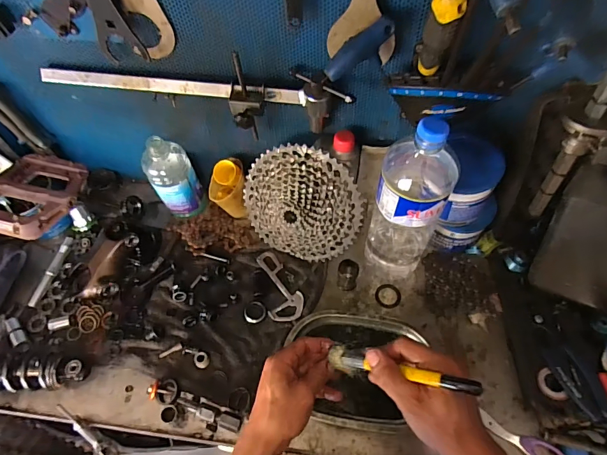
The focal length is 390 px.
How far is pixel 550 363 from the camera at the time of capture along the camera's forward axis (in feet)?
1.676

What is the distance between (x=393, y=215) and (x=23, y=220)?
16.11 inches

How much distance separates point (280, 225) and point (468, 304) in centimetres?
32.0

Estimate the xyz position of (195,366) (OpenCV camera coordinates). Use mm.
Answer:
(-159, 203, 571)

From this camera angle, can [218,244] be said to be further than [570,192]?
Yes

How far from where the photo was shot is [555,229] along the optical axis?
1.735ft

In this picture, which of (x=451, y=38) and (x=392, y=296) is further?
(x=392, y=296)

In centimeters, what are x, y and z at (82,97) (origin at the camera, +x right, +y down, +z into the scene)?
(-33.9, -20.0, 59.6)

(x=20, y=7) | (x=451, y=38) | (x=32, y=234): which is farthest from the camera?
(x=20, y=7)

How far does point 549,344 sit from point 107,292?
0.666 m

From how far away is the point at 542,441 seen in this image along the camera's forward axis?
0.500 m

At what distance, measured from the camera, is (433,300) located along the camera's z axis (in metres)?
0.625

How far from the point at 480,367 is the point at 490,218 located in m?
0.224

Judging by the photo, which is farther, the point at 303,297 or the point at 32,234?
the point at 303,297

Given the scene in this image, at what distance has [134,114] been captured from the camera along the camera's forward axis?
0.612 m

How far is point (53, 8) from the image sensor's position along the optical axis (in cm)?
45.5

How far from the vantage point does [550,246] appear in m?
0.534

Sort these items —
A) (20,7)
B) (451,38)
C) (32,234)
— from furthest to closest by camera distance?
(20,7) → (32,234) → (451,38)

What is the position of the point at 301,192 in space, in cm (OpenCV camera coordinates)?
(-0.2, -5.2, 58.4)

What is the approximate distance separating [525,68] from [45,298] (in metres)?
0.762

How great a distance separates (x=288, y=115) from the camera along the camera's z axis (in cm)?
59.4

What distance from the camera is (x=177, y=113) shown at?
1.947 feet

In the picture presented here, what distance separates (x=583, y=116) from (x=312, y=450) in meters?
0.533
